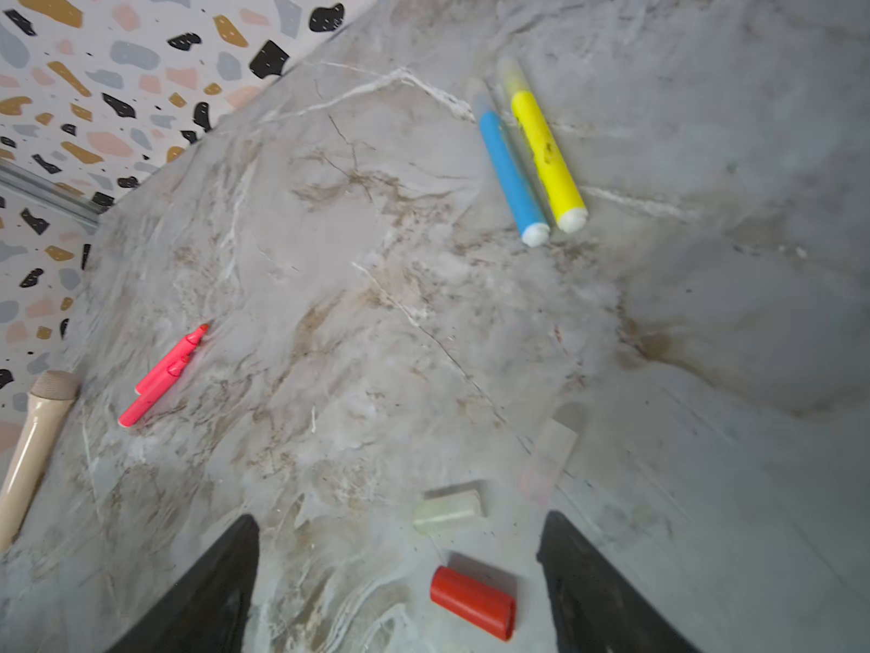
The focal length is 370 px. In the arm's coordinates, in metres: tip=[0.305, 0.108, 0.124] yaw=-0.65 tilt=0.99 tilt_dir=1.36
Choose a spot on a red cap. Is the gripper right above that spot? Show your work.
Red cap: at (485, 606)
Where the gripper would land: (521, 514)
Offset right in the image ≈ -0.017 m
Offset up in the image ≈ -0.036 m
Image right, in the arm's axes = (cos(yaw), sin(yaw)) = (cos(-0.65), sin(-0.65)) = (0.796, -0.605)
Image up, in the arm's axes = (-sin(yaw), cos(yaw)) = (0.605, 0.796)
Move = offset right · image right + offset up · image up = -0.017 · (0.796, -0.605) + (-0.036) · (0.605, 0.796) = (-0.035, -0.018) m
New position = tip + move = (0.305, 0.108) + (-0.035, -0.018) = (0.270, 0.090) m
Distance to move = √((-0.035)² + (-0.018)²) = 0.039 m
Lined up (within 0.02 m)? 0.039 ≥ 0.02, so no
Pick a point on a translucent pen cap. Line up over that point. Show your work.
Translucent pen cap: at (511, 73)
Where the gripper would land: (521, 514)
Offset right in the image ≈ 0.028 m, ignoring height (the point only appears left of the landing spot because of the viewpoint)
Offset up in the image ≈ 0.255 m
Image right, in the arm's axes = (cos(yaw), sin(yaw)) = (cos(-0.65), sin(-0.65)) = (0.796, -0.605)
Image up, in the arm's axes = (-sin(yaw), cos(yaw)) = (0.605, 0.796)
Move = offset right · image right + offset up · image up = 0.028 · (0.796, -0.605) + 0.255 · (0.605, 0.796) = (0.177, 0.186) m
New position = tip + move = (0.305, 0.108) + (0.177, 0.186) = (0.482, 0.294) m
Distance to move = √(0.177² + 0.186²) = 0.257 m
Lined up before moving (within 0.02 m)? 0.257 ≥ 0.02, so no
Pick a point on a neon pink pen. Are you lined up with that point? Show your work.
Neon pink pen: at (163, 382)
Where the gripper would land: (521, 514)
Offset right in the image ≈ -0.354 m
Offset up in the image ≈ 0.102 m
Image right, in the arm's axes = (cos(yaw), sin(yaw)) = (cos(-0.65), sin(-0.65)) = (0.796, -0.605)
Image up, in the arm's axes = (-sin(yaw), cos(yaw)) = (0.605, 0.796)
Move = offset right · image right + offset up · image up = -0.354 · (0.796, -0.605) + 0.102 · (0.605, 0.796) = (-0.220, 0.295) m
New position = tip + move = (0.305, 0.108) + (-0.220, 0.295) = (0.085, 0.403) m
Distance to move = √((-0.220)² + 0.295²) = 0.368 m
Lined up (within 0.02 m)? 0.368 ≥ 0.02, so no
